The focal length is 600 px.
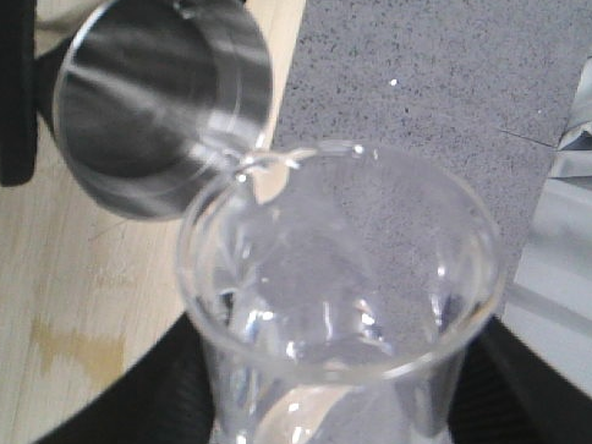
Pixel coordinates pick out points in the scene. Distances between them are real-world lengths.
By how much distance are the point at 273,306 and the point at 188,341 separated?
0.039 meters

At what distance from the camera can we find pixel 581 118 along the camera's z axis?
0.505 metres

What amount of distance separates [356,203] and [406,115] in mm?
253

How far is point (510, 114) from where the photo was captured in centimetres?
46.1

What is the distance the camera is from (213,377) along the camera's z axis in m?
0.108

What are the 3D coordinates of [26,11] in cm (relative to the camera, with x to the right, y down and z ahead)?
(-4.6, -3.6, 10.5)

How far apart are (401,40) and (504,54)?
0.371ft

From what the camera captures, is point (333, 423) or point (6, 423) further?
point (6, 423)

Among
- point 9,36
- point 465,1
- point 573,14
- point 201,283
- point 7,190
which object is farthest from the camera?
point 573,14

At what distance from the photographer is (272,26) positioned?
28.3 centimetres

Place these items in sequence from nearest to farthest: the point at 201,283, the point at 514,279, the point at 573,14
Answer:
the point at 201,283 → the point at 573,14 → the point at 514,279

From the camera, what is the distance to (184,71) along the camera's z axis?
0.127 metres

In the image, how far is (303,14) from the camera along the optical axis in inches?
12.35

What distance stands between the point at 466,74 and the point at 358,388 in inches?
13.89

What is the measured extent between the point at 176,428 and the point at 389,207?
8.3 centimetres

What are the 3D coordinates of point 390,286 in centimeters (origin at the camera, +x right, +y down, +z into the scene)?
(2.2, 1.5, 14.2)

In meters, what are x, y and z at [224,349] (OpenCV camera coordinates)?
(-0.012, 0.022, 0.106)

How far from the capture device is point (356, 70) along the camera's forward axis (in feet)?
1.147

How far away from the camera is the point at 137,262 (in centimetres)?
28.4

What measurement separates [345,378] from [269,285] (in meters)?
0.051

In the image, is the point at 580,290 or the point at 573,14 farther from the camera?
the point at 580,290

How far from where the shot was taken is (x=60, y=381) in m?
0.280

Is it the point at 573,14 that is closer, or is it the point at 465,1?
the point at 465,1
